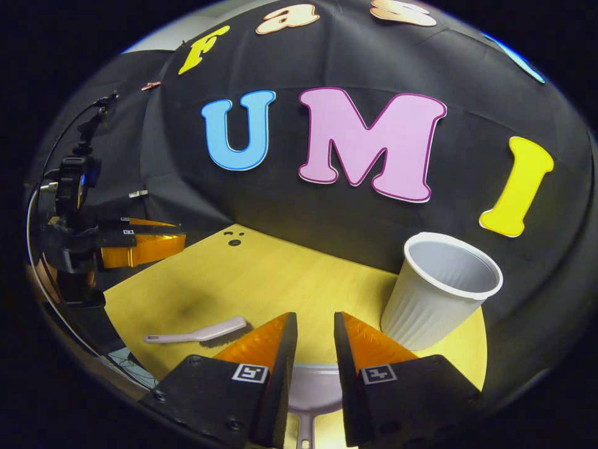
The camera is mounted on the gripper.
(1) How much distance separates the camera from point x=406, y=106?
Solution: 29.0 centimeters
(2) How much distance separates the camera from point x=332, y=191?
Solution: 49.3 centimeters
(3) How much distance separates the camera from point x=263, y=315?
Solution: 41.0 centimeters
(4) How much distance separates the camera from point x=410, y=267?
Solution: 26.4 centimeters
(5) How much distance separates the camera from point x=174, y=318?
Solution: 36.8 centimeters
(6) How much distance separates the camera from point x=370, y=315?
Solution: 39.7 centimeters
